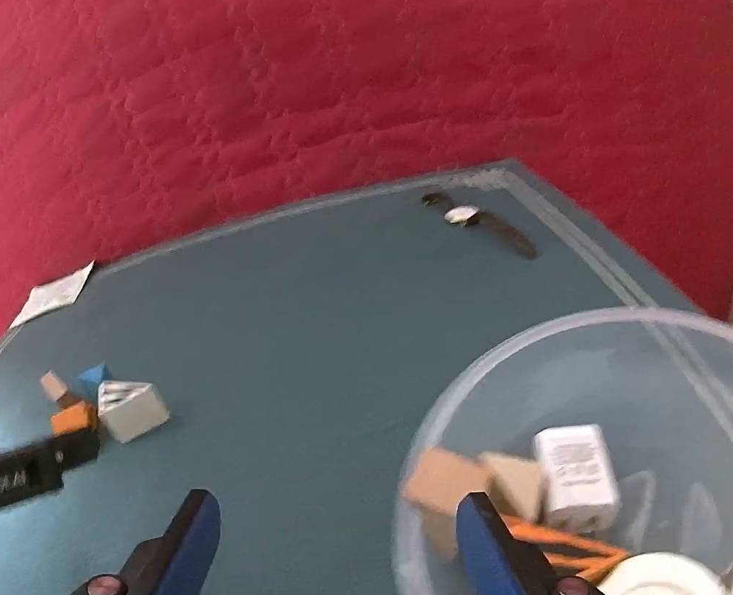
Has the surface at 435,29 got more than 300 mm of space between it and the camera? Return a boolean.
True

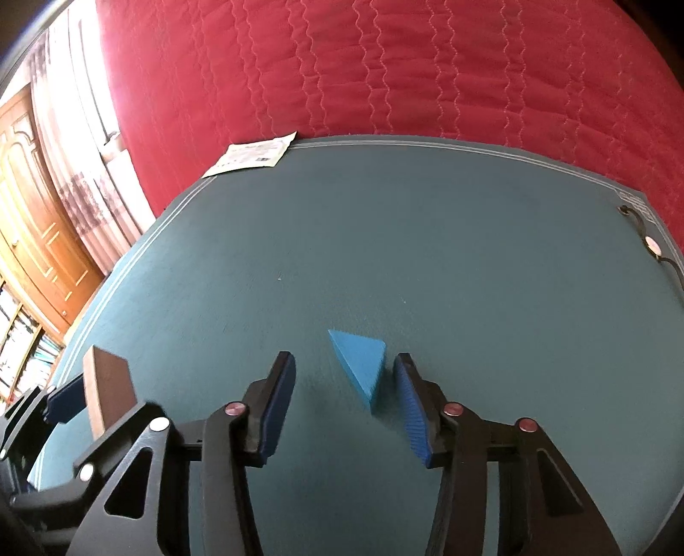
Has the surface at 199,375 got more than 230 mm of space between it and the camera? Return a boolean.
False

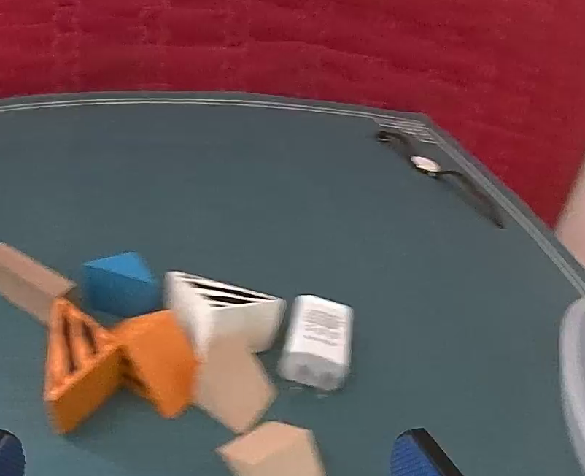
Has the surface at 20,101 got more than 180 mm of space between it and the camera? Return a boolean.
True

